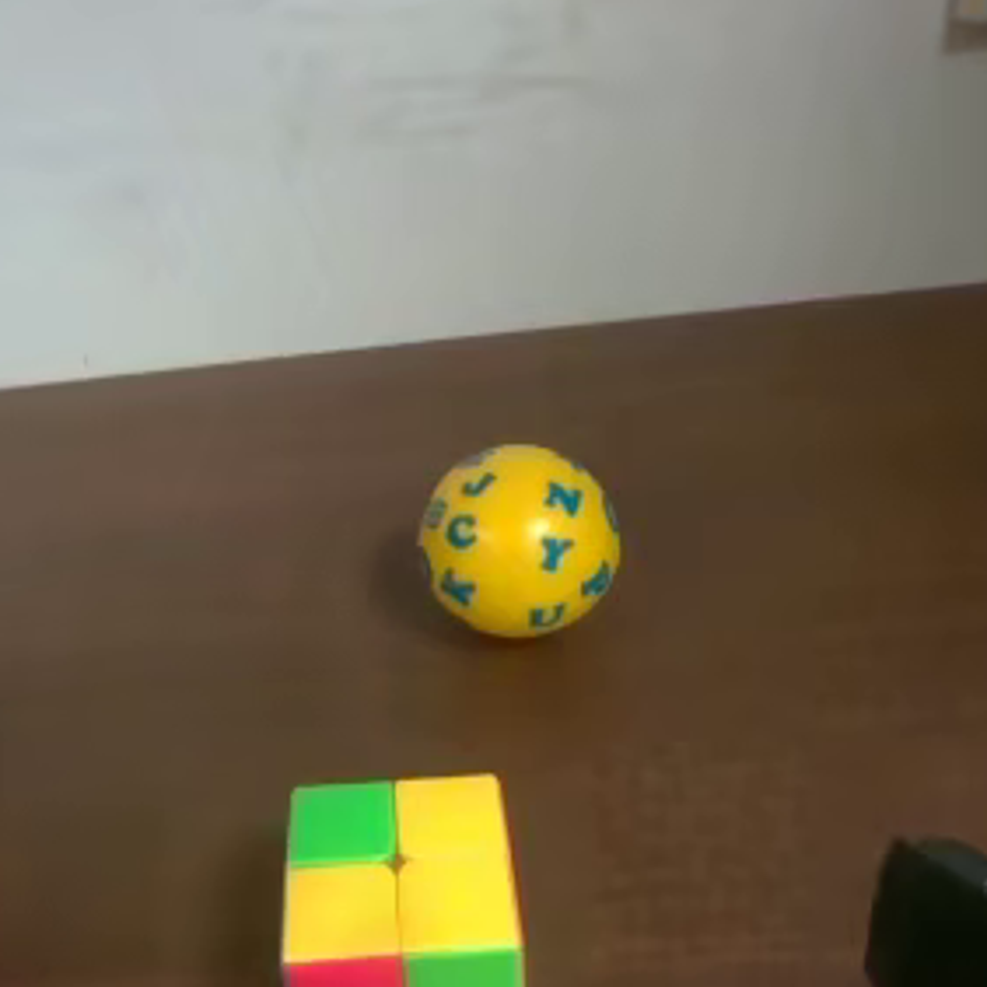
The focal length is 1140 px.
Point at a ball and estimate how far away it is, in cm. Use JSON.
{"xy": [519, 523], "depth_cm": 35.6}
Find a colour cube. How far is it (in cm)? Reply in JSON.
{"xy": [404, 925], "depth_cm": 23.3}
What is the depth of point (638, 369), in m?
0.577
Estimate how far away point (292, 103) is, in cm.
56.4
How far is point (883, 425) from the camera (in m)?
0.502
